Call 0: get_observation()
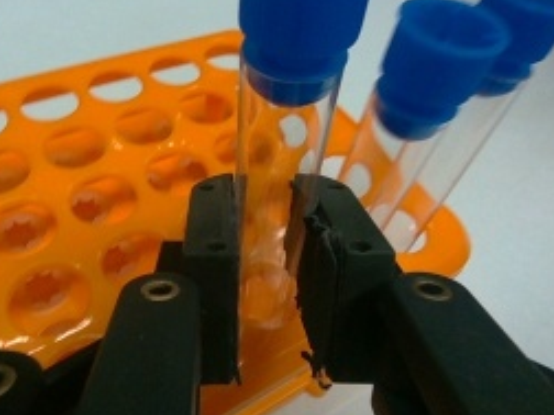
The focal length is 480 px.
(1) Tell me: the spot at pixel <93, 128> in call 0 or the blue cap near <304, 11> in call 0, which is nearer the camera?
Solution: The blue cap near <304, 11> in call 0.
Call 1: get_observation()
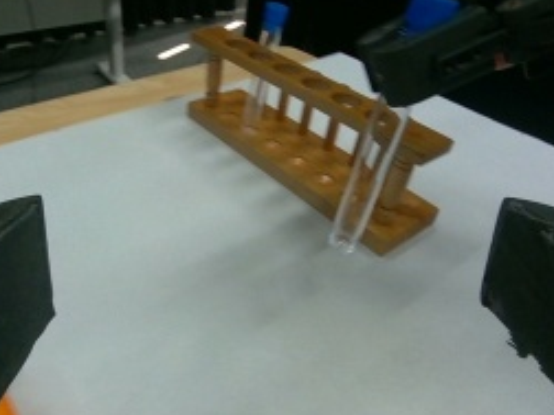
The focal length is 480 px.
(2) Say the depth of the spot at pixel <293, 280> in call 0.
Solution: 92 mm.
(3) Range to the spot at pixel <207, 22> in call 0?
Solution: 281 mm.
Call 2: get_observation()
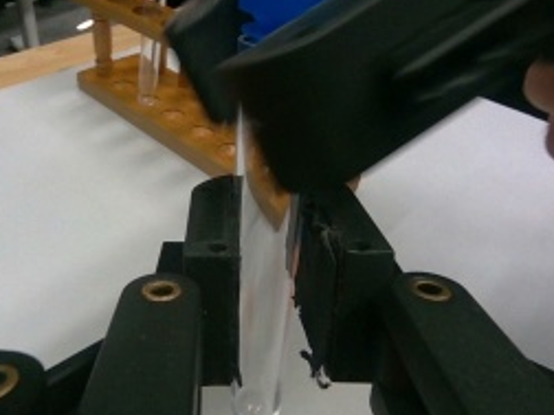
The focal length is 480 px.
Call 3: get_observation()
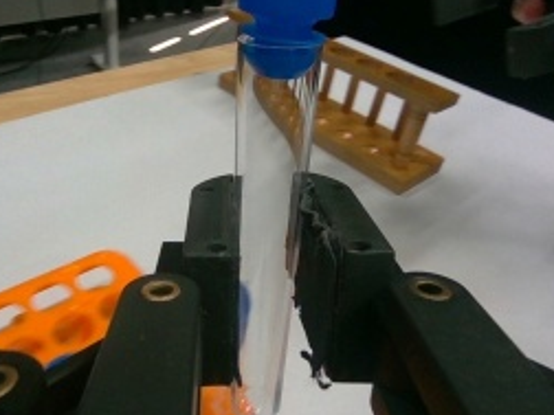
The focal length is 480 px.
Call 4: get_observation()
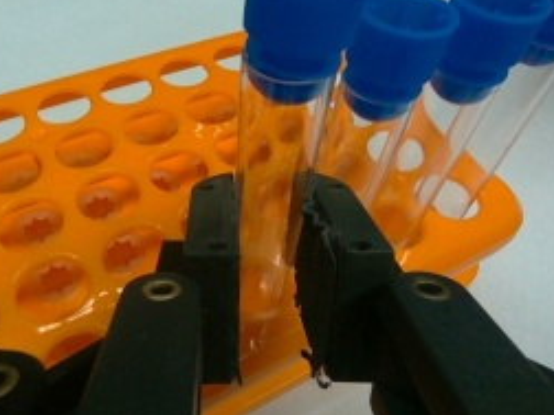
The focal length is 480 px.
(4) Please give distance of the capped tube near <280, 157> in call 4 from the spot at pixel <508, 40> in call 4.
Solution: 45 mm.
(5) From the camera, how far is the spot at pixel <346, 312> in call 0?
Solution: 80 mm.
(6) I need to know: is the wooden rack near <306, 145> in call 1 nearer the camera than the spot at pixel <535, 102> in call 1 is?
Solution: Yes.
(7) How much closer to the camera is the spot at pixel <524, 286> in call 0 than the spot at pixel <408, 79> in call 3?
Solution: 199 mm.
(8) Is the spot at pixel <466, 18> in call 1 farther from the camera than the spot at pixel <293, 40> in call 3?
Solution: Yes.
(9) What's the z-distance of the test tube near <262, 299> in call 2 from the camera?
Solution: 89 mm.
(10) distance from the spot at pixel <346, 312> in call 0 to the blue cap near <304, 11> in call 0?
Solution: 47 mm.
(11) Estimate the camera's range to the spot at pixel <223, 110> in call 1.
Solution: 455 mm.
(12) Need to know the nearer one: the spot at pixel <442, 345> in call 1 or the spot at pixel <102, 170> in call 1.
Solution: The spot at pixel <442, 345> in call 1.
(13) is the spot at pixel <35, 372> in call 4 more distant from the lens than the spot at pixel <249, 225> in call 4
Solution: No.
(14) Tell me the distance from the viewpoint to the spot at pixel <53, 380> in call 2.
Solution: 63 mm.
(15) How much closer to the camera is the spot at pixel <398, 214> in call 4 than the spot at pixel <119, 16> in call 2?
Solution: 207 mm.
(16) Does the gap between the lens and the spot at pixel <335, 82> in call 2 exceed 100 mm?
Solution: No.
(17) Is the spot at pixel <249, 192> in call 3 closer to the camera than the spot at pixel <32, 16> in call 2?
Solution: Yes.
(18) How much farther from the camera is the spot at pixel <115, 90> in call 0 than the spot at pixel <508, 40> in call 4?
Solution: 76 mm.
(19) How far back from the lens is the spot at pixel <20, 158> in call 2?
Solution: 314 mm.
